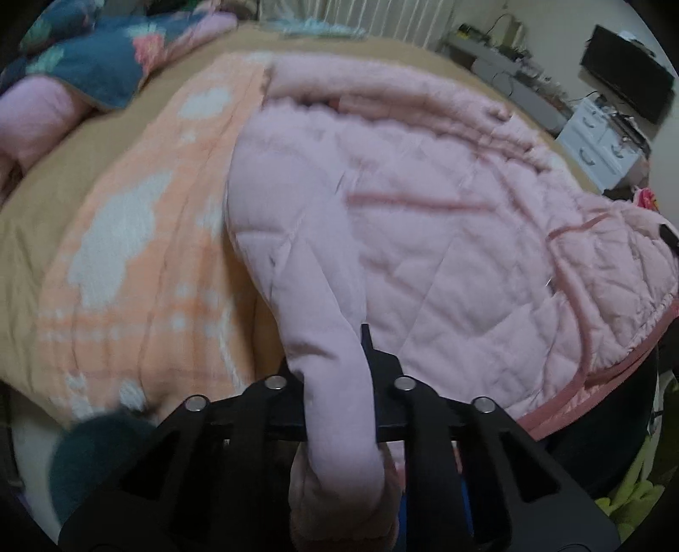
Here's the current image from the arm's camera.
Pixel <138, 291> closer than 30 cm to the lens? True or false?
true
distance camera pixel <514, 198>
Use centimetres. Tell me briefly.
The z-distance from the camera to pixel <514, 198> is 24.0 cm.
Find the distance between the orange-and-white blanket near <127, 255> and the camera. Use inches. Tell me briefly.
The orange-and-white blanket near <127, 255> sits 5.8 in from the camera.
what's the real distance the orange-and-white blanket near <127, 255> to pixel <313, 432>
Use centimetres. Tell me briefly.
From the orange-and-white blanket near <127, 255> to pixel <313, 432> it is 18.1 cm.
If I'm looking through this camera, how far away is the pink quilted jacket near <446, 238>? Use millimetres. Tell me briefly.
The z-distance from the camera to the pink quilted jacket near <446, 238> is 165 mm.
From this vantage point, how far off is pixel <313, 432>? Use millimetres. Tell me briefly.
The camera sees pixel <313, 432> at a depth of 63 mm.
